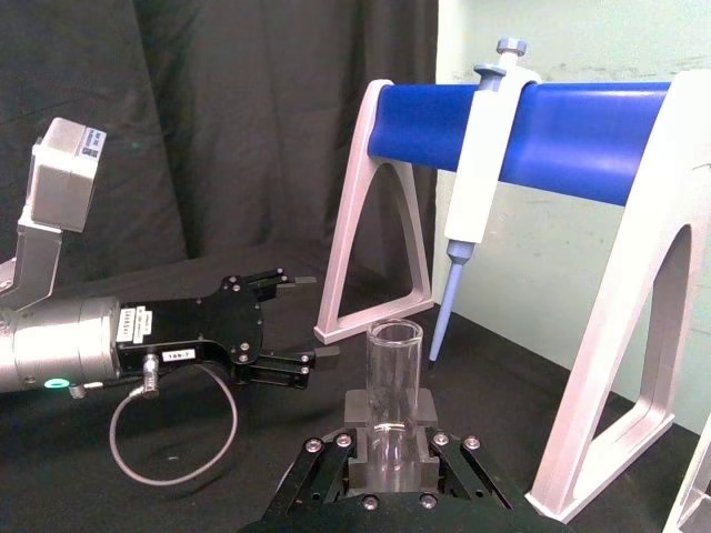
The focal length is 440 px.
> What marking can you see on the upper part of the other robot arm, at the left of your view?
It has a small white label with dark printing on it.
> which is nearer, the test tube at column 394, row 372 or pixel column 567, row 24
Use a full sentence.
Of the test tube at column 394, row 372 and pixel column 567, row 24, nearest the camera position is the test tube at column 394, row 372.
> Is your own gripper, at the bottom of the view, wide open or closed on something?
It is closed on a clear glass tube.
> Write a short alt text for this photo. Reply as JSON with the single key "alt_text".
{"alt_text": "A robot gripper holds a clear glass tube near a pipette hanging on a blue bar, with a second robot arm at the left."}
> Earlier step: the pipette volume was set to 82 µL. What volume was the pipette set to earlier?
82 µL
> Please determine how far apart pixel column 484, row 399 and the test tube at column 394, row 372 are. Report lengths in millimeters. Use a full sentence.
A straight line from pixel column 484, row 399 to the test tube at column 394, row 372 would be 311 millimetres long.
